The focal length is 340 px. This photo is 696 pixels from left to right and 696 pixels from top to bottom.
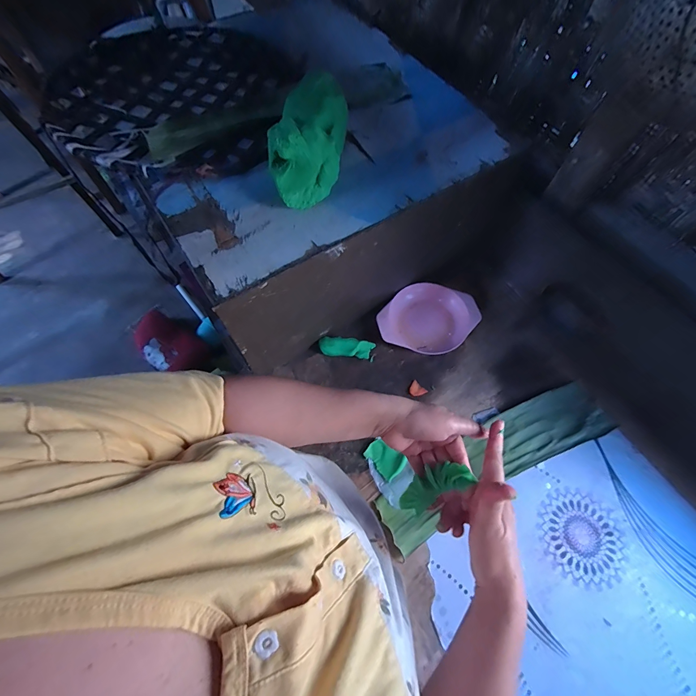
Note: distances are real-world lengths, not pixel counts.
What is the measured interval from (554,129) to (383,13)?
0.553 m

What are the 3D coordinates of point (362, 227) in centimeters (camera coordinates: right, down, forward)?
(1.8, -15.5, 43.8)

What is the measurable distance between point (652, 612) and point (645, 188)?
65.4 cm

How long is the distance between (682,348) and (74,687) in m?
0.752

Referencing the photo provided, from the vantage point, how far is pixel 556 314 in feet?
2.071

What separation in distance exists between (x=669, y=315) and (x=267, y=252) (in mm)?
626

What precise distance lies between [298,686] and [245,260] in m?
0.383

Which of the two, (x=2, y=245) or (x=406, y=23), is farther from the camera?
(x=2, y=245)

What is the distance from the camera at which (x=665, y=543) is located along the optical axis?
1.675ft

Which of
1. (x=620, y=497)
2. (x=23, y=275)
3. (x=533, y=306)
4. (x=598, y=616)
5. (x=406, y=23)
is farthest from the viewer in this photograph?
(x=23, y=275)

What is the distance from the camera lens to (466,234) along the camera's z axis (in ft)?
1.990

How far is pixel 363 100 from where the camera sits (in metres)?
0.547

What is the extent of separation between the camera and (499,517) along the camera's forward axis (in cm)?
29.3

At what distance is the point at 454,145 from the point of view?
1.691 feet

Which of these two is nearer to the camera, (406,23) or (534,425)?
(534,425)

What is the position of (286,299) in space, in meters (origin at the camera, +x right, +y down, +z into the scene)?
(-0.082, -0.065, 0.456)

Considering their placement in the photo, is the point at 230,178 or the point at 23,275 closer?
the point at 230,178

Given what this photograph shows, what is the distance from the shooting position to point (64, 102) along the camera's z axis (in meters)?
0.517

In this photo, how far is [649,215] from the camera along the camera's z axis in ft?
1.953

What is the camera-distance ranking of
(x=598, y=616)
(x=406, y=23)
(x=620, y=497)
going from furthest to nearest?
(x=406, y=23)
(x=620, y=497)
(x=598, y=616)

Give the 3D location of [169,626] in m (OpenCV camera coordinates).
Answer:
(-0.086, 0.135, 0.165)

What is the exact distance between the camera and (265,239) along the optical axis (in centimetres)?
43.0

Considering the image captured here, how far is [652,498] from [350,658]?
58.8 cm
